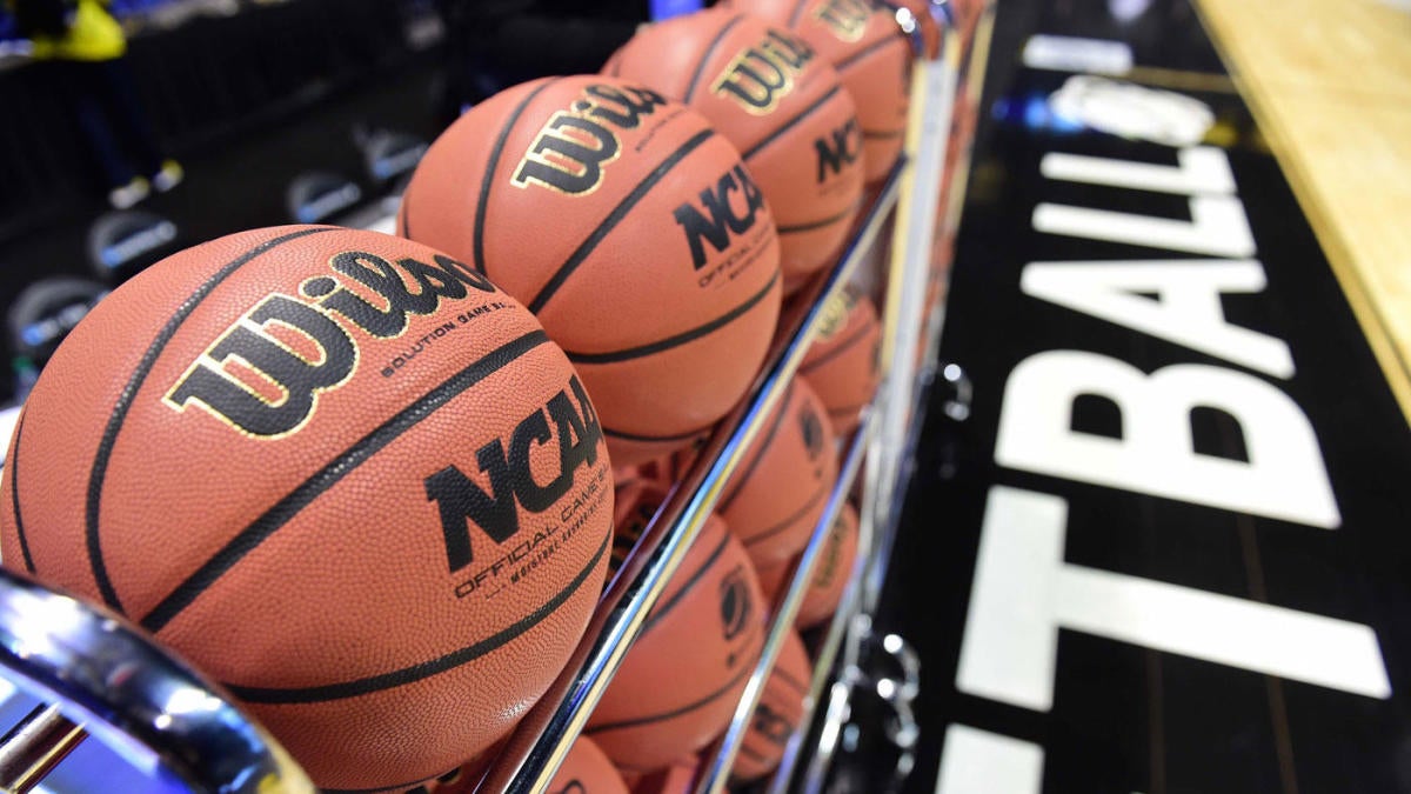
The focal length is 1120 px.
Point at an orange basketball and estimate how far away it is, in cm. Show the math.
Location: (614, 245)
Opposite edges: (485, 104), (747, 386)
Size in the image = sqrt((747 - 485)^2 + (386 - 104)^2) = 385 px
Real size ≈ 23.5 cm
Distance from the camera = focal length * real size / size in the image = 1120 * 23.5 / 385 = 68.4 cm
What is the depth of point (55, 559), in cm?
44.0
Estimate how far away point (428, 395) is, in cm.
47.5
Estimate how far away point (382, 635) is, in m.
0.45
